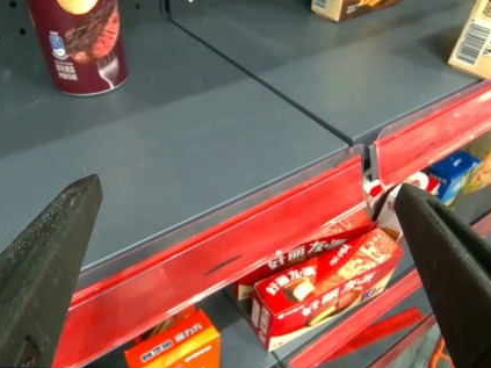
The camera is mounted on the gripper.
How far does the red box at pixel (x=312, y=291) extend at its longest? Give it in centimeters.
About 25.2 centimeters.
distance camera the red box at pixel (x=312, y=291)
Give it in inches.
The camera is 21.0 inches from the red box at pixel (x=312, y=291).
